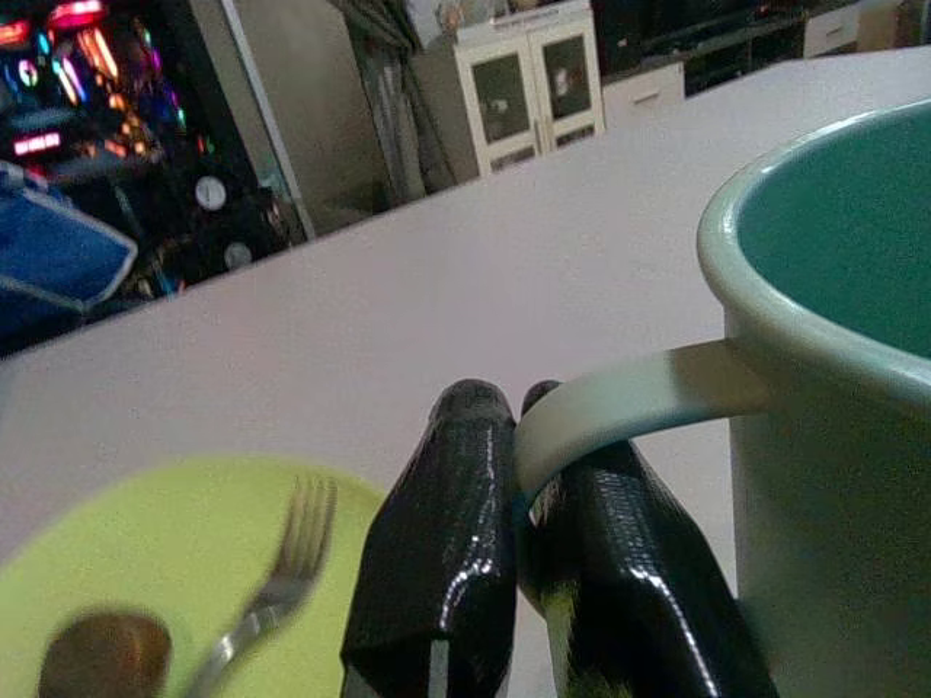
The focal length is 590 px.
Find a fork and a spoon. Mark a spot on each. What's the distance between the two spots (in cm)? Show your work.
Fork: pixel (278, 575), depth: about 24.3 cm
Spoon: pixel (102, 655), depth: about 22.1 cm
Offset in the image plane: about 6.3 cm
Depth offset = 24.3 - 22.1 = 2.2 cm
Straight-line distance = sqrt(offset in the image plane^2 + depth offset^2) = sqrt(6.3^2 + 2.2^2) = 6.7 cm
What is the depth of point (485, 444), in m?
0.071
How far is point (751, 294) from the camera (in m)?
0.065
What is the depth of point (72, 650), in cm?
22.5
